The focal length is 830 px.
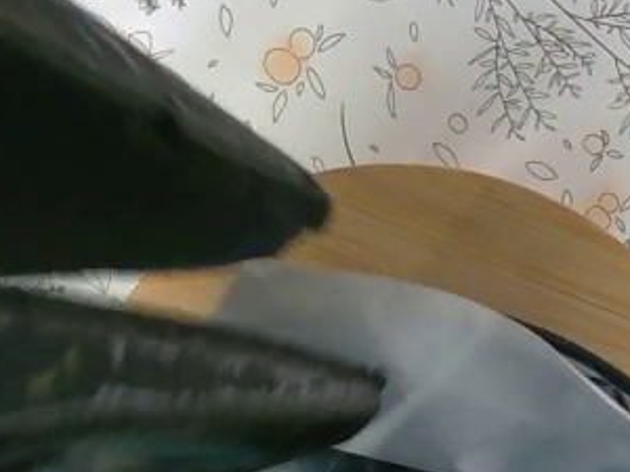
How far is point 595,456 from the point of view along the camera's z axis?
94mm

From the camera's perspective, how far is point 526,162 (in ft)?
0.892

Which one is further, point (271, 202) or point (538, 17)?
point (538, 17)

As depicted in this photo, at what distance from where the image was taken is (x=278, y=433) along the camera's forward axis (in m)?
0.071

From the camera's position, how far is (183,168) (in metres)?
0.079

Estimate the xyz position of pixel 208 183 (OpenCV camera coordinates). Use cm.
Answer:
(-1.0, -0.5, 8.2)

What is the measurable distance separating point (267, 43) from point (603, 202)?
12.4 centimetres

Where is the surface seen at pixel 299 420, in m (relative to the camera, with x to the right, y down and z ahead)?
(-0.001, 0.016, 0.072)

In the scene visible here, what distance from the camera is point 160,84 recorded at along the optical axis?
2.93 inches

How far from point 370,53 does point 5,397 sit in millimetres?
244

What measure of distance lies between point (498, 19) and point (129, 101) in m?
0.223

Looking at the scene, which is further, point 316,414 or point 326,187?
point 326,187

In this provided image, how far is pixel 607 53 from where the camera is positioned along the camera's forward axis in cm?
26.5

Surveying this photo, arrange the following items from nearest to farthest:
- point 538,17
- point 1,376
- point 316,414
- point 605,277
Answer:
point 1,376
point 316,414
point 605,277
point 538,17

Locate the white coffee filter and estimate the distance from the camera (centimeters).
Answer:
(517, 416), 9.1 centimeters

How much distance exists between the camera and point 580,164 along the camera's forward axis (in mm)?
268

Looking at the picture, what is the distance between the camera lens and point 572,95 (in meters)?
0.268

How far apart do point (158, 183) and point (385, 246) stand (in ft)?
0.214
